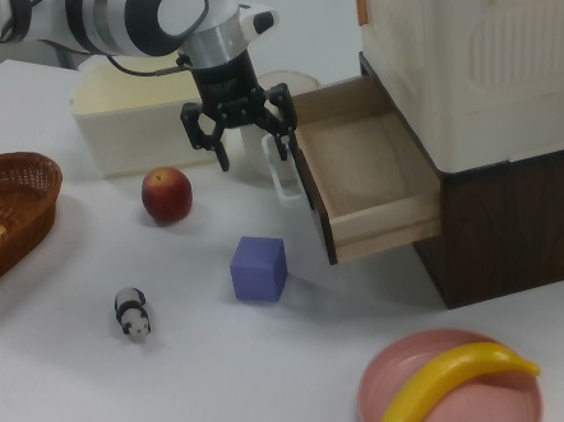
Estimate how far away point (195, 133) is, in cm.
99.8
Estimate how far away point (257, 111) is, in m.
0.977
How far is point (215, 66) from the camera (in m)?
0.935
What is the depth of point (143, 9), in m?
0.777
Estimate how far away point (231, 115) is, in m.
0.981
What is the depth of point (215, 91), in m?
0.932
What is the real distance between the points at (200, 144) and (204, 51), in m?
0.159
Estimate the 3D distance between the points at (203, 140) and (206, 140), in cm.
0.3
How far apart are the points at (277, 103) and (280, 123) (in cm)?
4.1
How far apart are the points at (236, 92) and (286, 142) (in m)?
0.112
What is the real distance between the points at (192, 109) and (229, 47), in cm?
12.3
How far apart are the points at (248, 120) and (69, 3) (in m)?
0.270
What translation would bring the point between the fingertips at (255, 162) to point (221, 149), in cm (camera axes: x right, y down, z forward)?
-4.5, -1.7, -1.3
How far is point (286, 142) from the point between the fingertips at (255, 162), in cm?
5.6
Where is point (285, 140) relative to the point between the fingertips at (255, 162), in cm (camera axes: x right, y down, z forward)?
4.0, -2.9, -3.0
